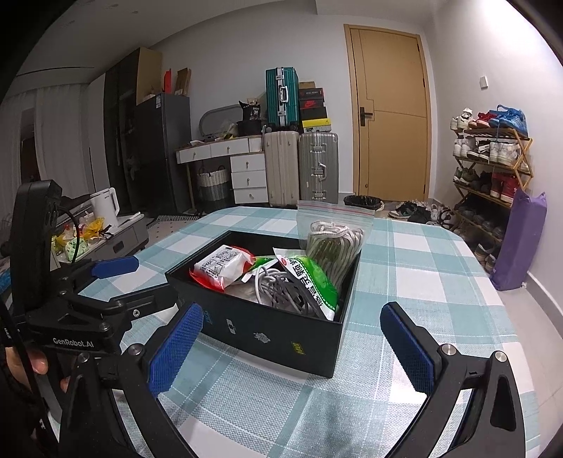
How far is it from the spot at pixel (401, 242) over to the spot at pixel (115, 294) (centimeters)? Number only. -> 54.2
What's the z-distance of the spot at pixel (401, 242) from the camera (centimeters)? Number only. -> 39.8
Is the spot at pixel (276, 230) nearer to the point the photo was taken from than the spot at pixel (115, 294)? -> no
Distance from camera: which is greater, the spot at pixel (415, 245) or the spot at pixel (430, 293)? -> spot at pixel (415, 245)
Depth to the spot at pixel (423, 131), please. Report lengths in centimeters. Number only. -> 186.9
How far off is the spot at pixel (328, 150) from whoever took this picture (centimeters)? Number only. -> 172.3
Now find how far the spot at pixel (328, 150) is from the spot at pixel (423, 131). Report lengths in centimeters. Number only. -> 126.2
